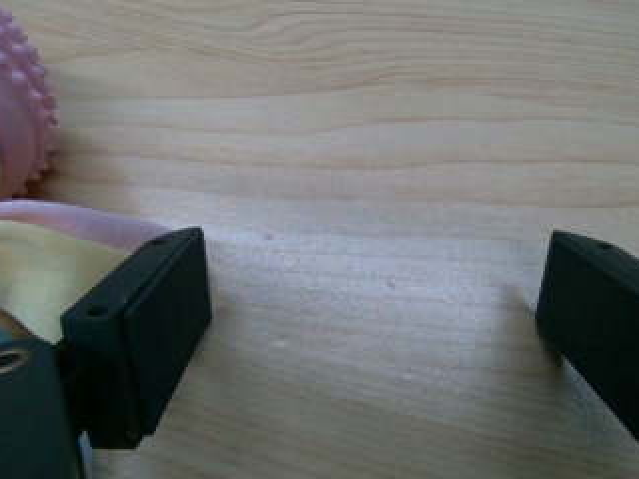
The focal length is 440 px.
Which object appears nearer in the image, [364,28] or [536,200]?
[536,200]

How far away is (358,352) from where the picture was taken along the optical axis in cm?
9.6

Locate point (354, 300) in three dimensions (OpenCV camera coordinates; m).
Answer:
(0.008, 0.014, 0.101)

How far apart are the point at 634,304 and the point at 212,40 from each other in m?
0.139

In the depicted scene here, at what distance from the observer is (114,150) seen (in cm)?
12.4

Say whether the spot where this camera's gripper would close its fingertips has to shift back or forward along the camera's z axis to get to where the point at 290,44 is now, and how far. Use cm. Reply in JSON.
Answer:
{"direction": "forward", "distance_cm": 3.1}

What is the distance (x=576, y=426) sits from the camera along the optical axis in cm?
8.7

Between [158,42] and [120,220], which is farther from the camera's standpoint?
[158,42]

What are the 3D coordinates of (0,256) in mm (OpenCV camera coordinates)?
(-53, 3, 75)

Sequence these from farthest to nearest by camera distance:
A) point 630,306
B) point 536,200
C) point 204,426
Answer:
point 536,200 > point 204,426 > point 630,306

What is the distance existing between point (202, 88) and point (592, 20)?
0.134 meters

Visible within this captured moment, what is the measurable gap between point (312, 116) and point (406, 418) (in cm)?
8.5

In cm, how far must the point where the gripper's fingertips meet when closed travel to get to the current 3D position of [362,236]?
0.8

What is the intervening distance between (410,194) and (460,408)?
0.176ft

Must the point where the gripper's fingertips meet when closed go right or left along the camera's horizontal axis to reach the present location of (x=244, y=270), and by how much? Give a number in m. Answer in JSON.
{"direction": "left", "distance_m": 0.032}

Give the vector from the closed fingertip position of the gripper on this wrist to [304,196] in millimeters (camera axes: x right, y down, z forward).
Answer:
(-18, -18, 3)

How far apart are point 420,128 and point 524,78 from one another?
0.041 meters

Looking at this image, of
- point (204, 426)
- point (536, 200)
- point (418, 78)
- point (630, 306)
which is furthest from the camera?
point (418, 78)

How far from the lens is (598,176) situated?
0.377ft

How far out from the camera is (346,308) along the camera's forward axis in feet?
0.330

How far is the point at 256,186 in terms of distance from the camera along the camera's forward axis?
0.384ft

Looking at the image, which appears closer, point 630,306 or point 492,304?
point 630,306

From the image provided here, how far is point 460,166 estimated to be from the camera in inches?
4.64

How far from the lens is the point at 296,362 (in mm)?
96

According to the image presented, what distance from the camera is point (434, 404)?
0.090 m

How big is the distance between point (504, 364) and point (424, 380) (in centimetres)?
1.8

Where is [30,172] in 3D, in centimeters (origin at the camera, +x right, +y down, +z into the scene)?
(-6.9, -1.6, 10.6)
